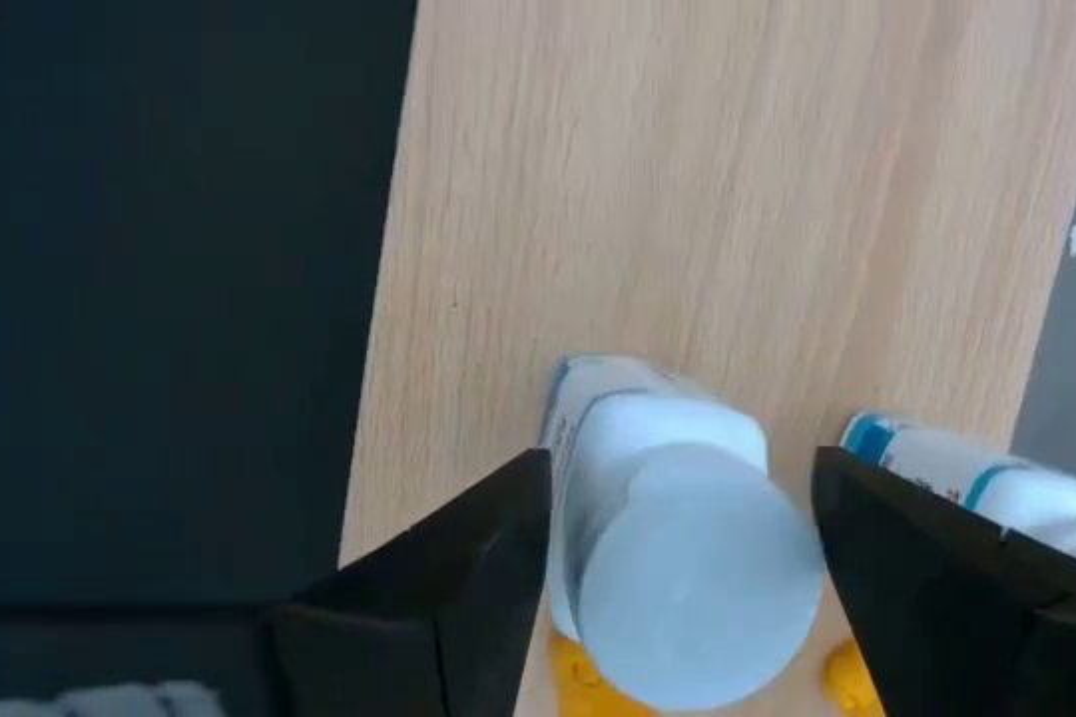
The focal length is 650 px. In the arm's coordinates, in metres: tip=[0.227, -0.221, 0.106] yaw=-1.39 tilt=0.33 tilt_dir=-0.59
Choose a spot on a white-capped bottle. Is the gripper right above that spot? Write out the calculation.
White-capped bottle: pixel (686, 558)
Where the gripper would land: (681, 471)
Error right in the image ≈ -0.007 m
Error up in the image ≈ -0.004 m
Image right, in the arm's axes = (cos(yaw), sin(yaw)) = (cos(-1.39), sin(-1.39)) = (0.180, -0.984)
Image up, in the arm's axes = (-sin(yaw), cos(yaw)) = (0.984, 0.180)
Move = error right × image right + error up × image up = -0.007 × (0.180, -0.984) + (-0.004) × (0.984, 0.180) = (-0.005, 0.006) m
New position = tip + move = (0.227, -0.221) + (-0.005, 0.006) = (0.222, -0.215) m
Distance to move = √((-0.005)² + 0.006²) = 0.008 m
Lined up (within 0.02 m)? 0.008 < 0.02, so yes
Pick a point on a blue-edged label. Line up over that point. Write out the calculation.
Blue-edged label: pixel (935, 459)
Where the gripper would land: (681, 471)
Error right in the image ≈ 0.075 m
Error up in the image ≈ -0.011 m
Image right, in the arm's axes = (cos(yaw), sin(yaw)) = (cos(-1.39), sin(-1.39)) = (0.180, -0.984)
Image up, in the arm's axes = (-sin(yaw), cos(yaw)) = (0.984, 0.180)
Move = error right × image right + error up × image up = 0.075 × (0.180, -0.984) + (-0.011) × (0.984, 0.180) = (0.003, -0.076) m
New position = tip + move = (0.227, -0.221) + (0.003, -0.076) = (0.230, -0.297) m
Distance to move = √(0.003² + (-0.076)²) = 0.076 m
Lined up to begin with (within 0.02 m)? 0.076 ≥ 0.02, so no
